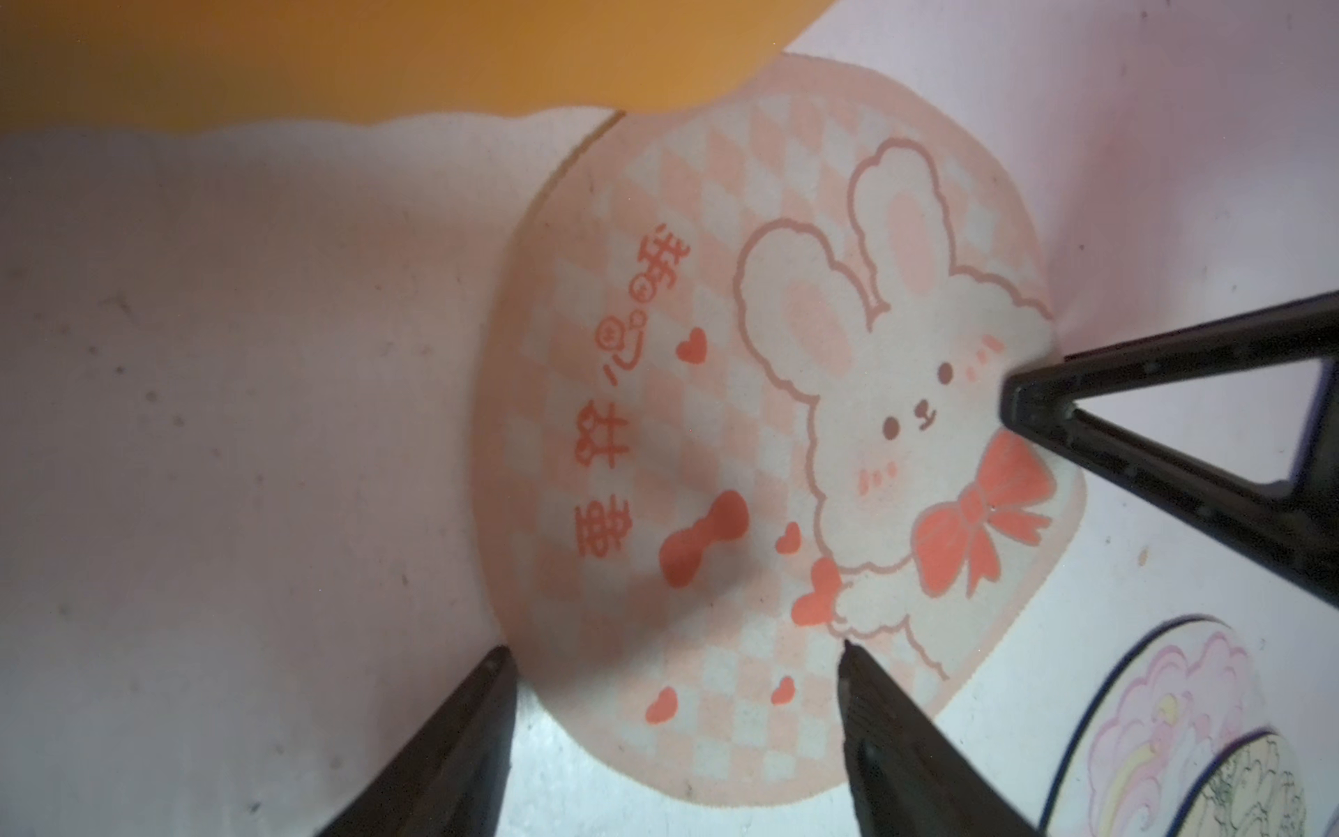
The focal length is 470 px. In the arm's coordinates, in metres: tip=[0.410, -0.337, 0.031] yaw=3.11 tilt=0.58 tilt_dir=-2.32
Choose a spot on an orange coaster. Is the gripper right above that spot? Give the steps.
Orange coaster: at (755, 483)
Where the gripper would land: (647, 646)
Offset right in the picture ≈ 0.027 m
Offset up in the picture ≈ 0.034 m
Picture right, in the arm's axes = (cos(yaw), sin(yaw)) = (cos(3.11), sin(3.11)) = (-1.000, 0.032)
Picture up, in the arm's axes = (-sin(yaw), cos(yaw)) = (-0.032, -1.000)
Move = offset right × picture right + offset up × picture up = 0.027 × (-1.000, 0.032) + 0.034 × (-0.032, -1.000) = (-0.028, -0.033) m
New position = tip + move = (0.410, -0.337) + (-0.028, -0.033) = (0.382, -0.370) m
Distance to move = √((-0.028)² + (-0.033)²) = 0.043 m
Lined up (within 0.02 m)? 0.043 ≥ 0.02, so no
